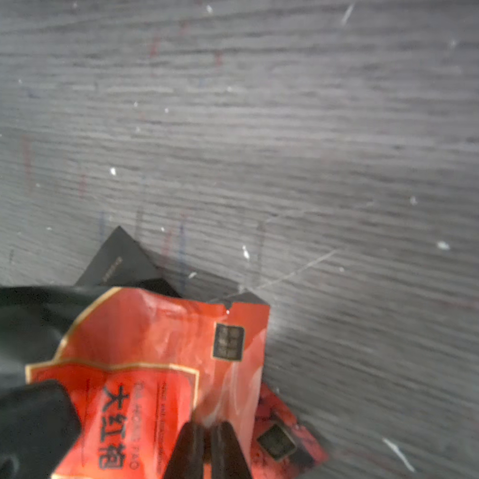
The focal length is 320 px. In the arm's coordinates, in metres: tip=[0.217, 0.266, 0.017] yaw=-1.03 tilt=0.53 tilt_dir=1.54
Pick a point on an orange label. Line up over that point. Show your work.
Orange label: pixel (133, 403)
Where the gripper would land: (219, 435)
Offset right in the picture ≈ -0.022 m
Offset up in the picture ≈ 0.010 m
Picture right, in the arm's axes = (cos(yaw), sin(yaw)) = (cos(-1.03), sin(-1.03)) = (0.515, -0.857)
Picture up, in the arm's axes = (-sin(yaw), cos(yaw)) = (0.857, 0.515)
Move = offset right × picture right + offset up × picture up = -0.022 × (0.515, -0.857) + 0.010 × (0.857, 0.515) = (-0.003, 0.024) m
Target = tip + move = (0.217, 0.266) + (-0.003, 0.024) = (0.214, 0.290) m
Length of the move = √((-0.003)² + 0.024²) = 0.024 m
Already lined up (within 0.02 m)? 0.024 ≥ 0.02, so no
